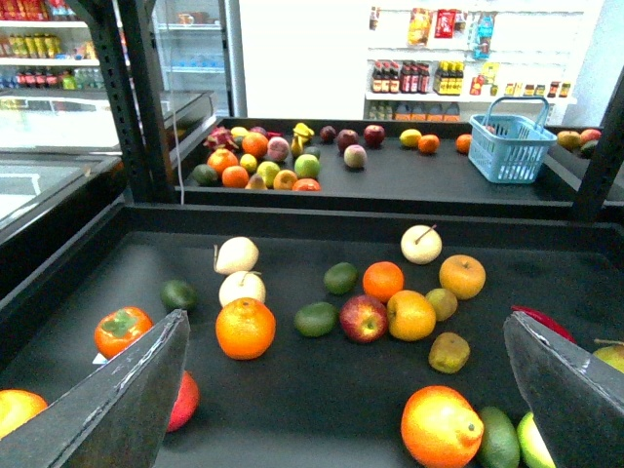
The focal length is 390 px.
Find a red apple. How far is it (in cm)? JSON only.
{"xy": [364, 318], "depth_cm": 66.5}
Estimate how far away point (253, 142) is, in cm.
160.8
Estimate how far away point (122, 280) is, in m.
0.831
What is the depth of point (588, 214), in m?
0.984
